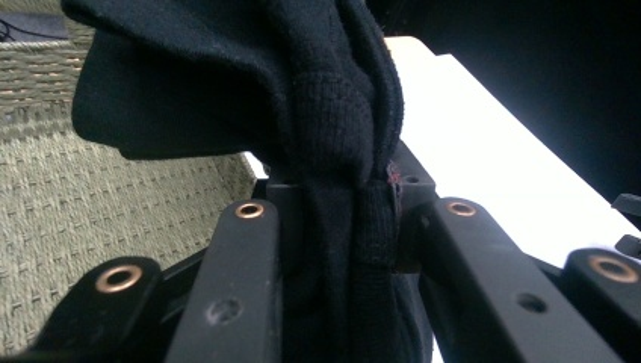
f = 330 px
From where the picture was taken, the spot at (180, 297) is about 0.07 m away.
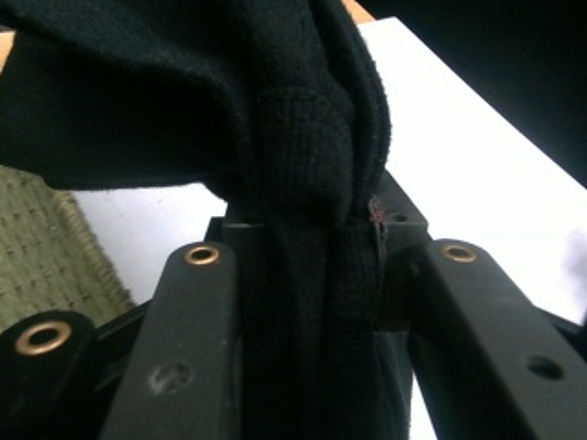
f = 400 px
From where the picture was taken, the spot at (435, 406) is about 0.07 m away.
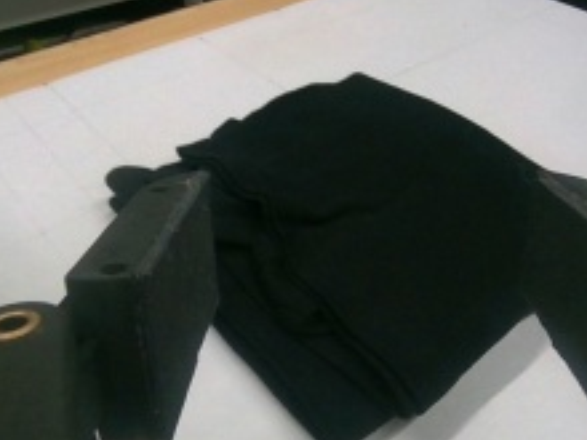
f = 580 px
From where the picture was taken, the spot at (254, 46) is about 0.45 m away.
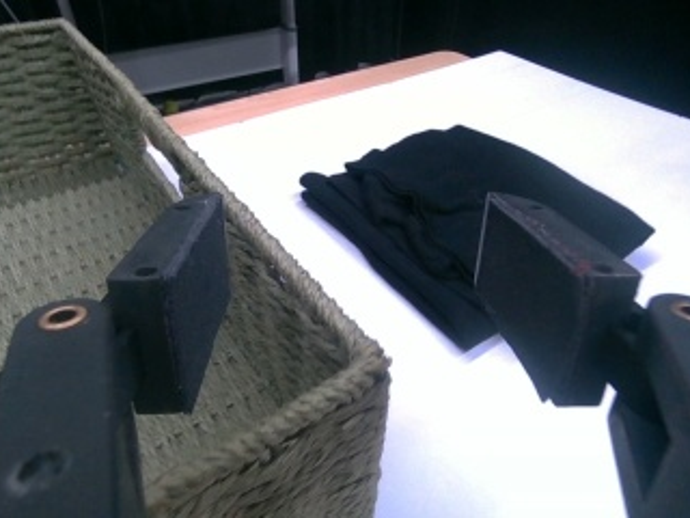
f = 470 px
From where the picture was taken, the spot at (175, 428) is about 0.22 m away.
